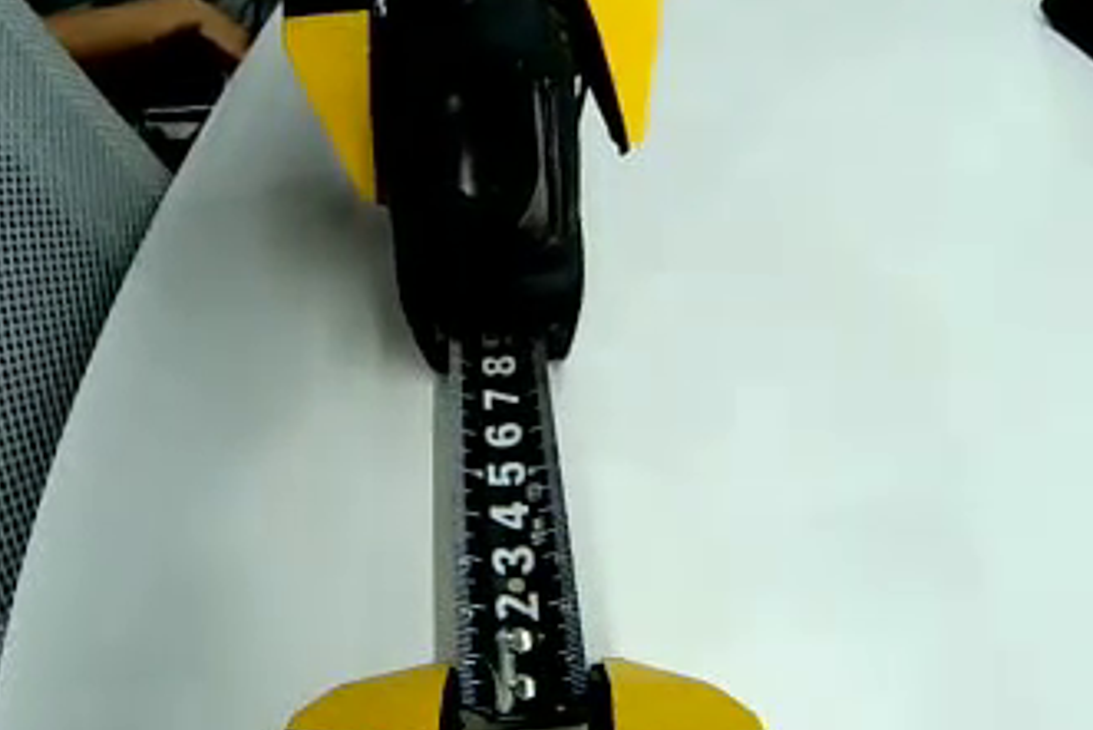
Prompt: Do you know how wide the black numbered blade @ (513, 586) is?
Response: Roughly 2.2 cm.

